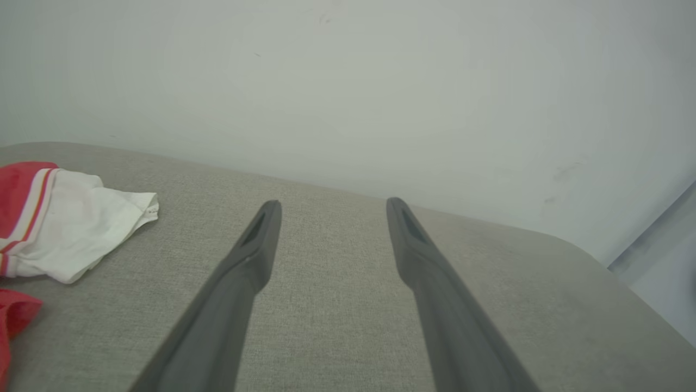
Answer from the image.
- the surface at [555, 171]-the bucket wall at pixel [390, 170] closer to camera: Can't see any bucket wall
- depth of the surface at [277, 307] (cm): 24
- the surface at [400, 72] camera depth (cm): 54
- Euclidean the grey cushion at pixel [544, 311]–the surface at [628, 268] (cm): 113
